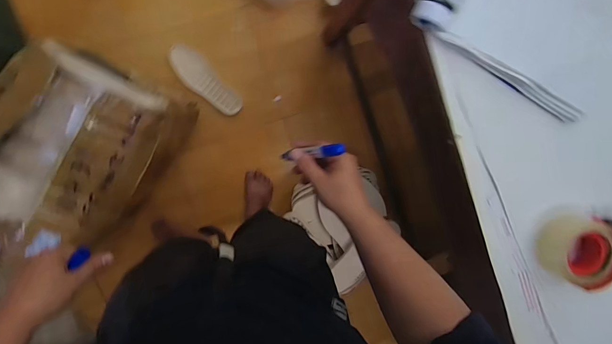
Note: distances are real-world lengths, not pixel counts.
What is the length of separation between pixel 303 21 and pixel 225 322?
93.9 centimetres

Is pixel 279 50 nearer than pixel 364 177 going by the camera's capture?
No

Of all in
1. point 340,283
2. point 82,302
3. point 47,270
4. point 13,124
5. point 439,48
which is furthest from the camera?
point 82,302

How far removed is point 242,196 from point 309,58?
1.720 feet

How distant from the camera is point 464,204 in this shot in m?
0.597

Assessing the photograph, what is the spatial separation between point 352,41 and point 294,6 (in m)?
0.233

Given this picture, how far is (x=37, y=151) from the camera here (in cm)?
77.2

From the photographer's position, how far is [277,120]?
1.216 m

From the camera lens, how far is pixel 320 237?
1.070m

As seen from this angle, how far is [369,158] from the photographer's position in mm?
1221

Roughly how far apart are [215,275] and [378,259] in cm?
24.6

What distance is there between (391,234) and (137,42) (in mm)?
1125

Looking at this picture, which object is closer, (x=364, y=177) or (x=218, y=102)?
(x=364, y=177)

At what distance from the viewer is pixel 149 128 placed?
0.804 meters

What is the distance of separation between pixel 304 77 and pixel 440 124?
0.699 m

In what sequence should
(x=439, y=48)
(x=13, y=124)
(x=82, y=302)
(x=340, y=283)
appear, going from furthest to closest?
(x=82, y=302)
(x=340, y=283)
(x=13, y=124)
(x=439, y=48)

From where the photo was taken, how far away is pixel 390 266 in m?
0.441

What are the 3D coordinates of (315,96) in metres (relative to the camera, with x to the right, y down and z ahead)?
(0.035, -0.259, 1.203)

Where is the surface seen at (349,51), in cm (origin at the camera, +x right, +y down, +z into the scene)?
(13.4, -37.1, 107.1)

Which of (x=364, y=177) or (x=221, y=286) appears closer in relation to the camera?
(x=221, y=286)

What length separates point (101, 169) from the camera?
79.0 centimetres

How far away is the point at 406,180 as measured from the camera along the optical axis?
54.39 inches

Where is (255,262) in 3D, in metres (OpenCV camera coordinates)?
(-0.077, 0.139, 0.551)
